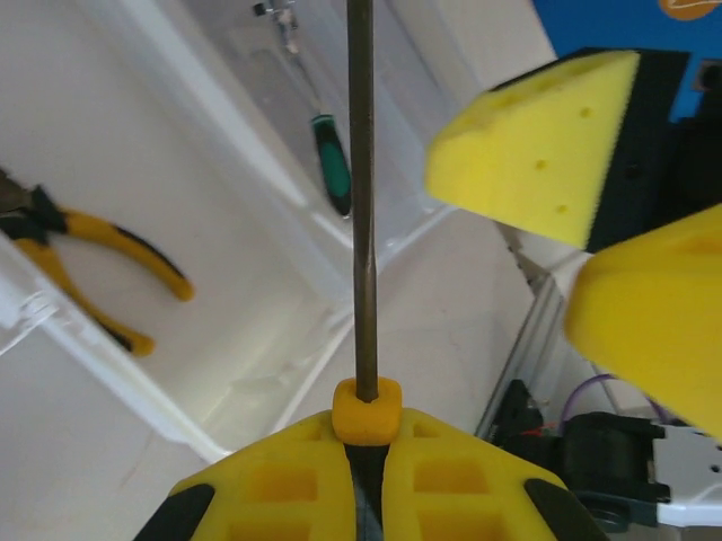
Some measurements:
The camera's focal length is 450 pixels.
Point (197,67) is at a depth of 25.1 cm.
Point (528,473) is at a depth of 6.5 cm.
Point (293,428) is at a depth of 8.2 cm.
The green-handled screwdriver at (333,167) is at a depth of 26.2 cm.
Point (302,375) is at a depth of 24.2 cm.
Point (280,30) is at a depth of 25.7 cm.
